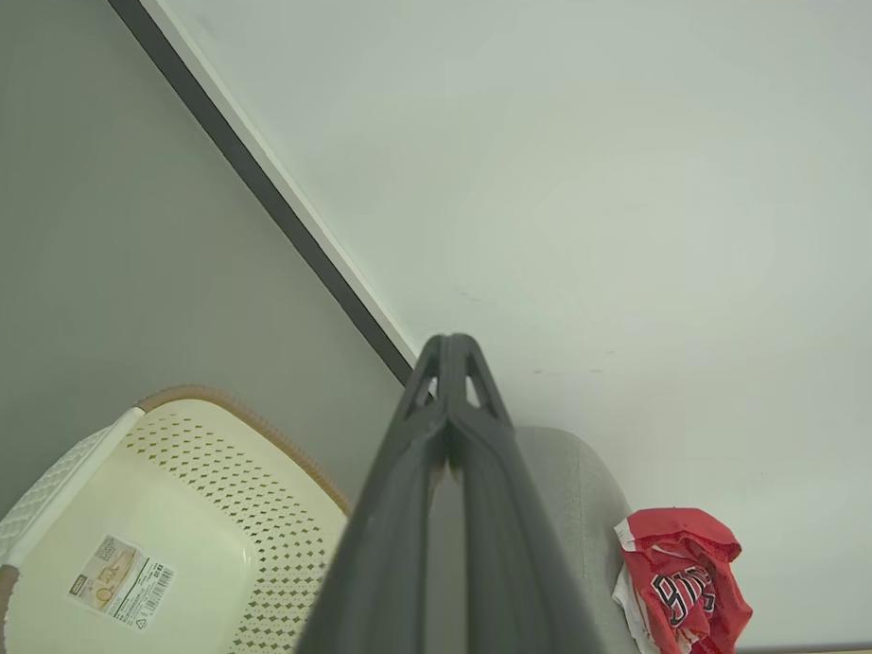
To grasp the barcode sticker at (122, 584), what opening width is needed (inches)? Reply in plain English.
3.0 inches
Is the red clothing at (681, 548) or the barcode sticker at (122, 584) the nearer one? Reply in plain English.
The nearer one is the barcode sticker.
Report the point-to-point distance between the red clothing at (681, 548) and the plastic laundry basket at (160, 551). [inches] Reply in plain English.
The distance is about 23.5 inches.
